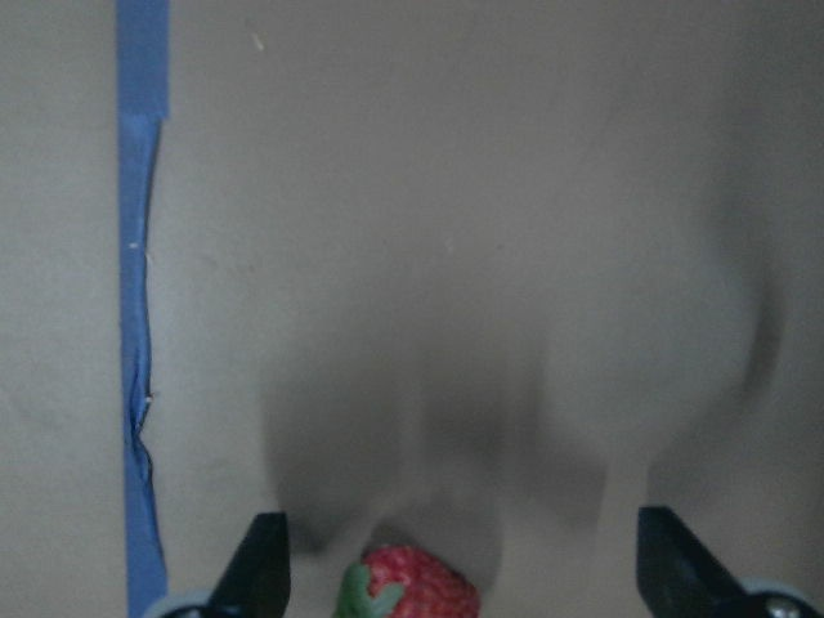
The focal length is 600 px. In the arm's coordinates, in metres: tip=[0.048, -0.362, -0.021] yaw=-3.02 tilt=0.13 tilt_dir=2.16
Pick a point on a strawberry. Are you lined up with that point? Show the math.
Strawberry: at (399, 580)
Going straight down, the gripper lands at: (459, 526)
Gap right in the picture: about -0.017 m
Gap up in the picture: about 0.003 m
Picture right, in the arm's axes = (cos(yaw), sin(yaw)) = (cos(-3.02), sin(-3.02)) = (-0.993, -0.121)
Picture up, in the arm's axes = (-sin(yaw), cos(yaw)) = (0.121, -0.993)
Move = gap right * picture right + gap up * picture up = -0.017 * (-0.993, -0.121) + 0.003 * (0.121, -0.993) = (0.017, -0.001) m
Target = tip + move = (0.048, -0.362) + (0.017, -0.001) = (0.065, -0.363) m
Length of the move = sqrt(0.017^2 + (-0.001)^2) = 0.017 m
Lined up (within 0.02 m)? 0.017 < 0.02, so yes
